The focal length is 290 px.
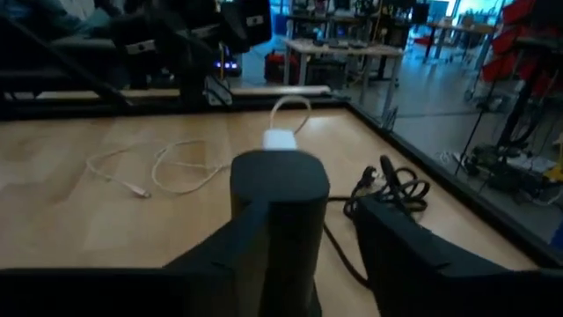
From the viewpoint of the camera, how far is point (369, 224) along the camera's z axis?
88 millimetres

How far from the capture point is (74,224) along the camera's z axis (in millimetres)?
320

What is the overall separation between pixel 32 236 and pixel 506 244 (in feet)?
1.781

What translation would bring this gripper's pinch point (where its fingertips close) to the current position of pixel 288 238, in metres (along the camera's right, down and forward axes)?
(-0.008, 0.024, 0.047)

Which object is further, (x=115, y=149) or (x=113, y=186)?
(x=115, y=149)

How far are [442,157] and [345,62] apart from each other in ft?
5.053

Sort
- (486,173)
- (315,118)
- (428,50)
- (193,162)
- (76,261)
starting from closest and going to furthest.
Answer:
(76,261) → (193,162) → (315,118) → (486,173) → (428,50)

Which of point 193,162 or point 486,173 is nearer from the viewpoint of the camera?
point 193,162

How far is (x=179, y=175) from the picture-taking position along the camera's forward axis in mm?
421

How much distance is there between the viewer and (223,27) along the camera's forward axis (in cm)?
34.2

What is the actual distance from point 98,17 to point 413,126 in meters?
2.974

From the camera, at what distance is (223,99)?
2.130 ft

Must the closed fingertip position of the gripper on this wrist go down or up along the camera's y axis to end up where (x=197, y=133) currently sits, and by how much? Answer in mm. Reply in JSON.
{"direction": "up", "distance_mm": 70}

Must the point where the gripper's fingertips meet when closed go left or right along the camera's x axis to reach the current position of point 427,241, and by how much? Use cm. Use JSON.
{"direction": "right", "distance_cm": 2.4}

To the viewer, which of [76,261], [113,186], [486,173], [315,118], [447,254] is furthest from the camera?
[486,173]

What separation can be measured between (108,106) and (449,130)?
10.955 feet

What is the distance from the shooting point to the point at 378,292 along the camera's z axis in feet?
0.273

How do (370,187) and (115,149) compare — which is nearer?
(370,187)

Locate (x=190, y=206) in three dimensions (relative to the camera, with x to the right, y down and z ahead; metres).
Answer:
(-0.119, 0.059, 0.362)

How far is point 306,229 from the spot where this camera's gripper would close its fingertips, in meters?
0.050

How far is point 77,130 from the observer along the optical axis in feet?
1.708

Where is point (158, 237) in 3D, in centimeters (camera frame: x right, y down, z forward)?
(-13.9, 8.5, 31.4)

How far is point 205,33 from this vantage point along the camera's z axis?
1.112 feet

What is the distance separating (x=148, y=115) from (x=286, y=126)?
294mm

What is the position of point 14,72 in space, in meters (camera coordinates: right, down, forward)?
(-0.698, -0.228, 0.730)

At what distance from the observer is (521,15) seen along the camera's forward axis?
11.022 ft

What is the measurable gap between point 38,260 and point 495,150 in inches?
115.92
